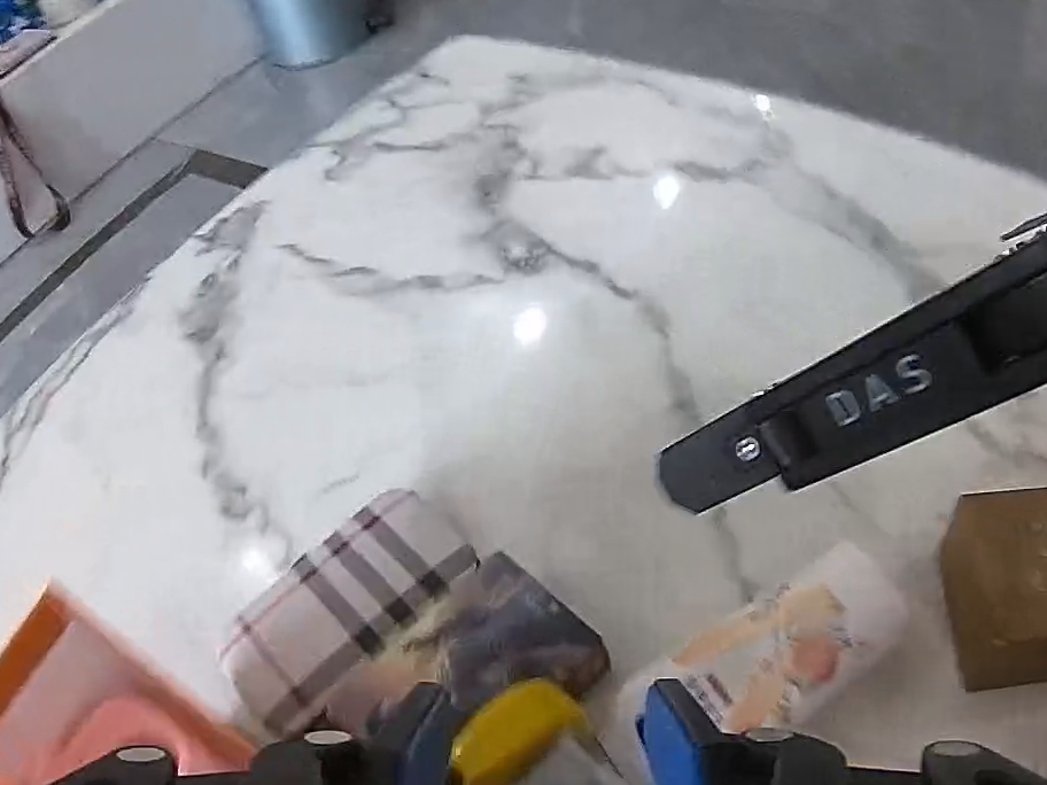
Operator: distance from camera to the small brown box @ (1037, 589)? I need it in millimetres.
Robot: 241 millimetres
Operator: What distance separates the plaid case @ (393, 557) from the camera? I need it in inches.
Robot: 12.6 inches
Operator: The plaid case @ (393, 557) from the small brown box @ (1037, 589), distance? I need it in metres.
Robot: 0.229 metres
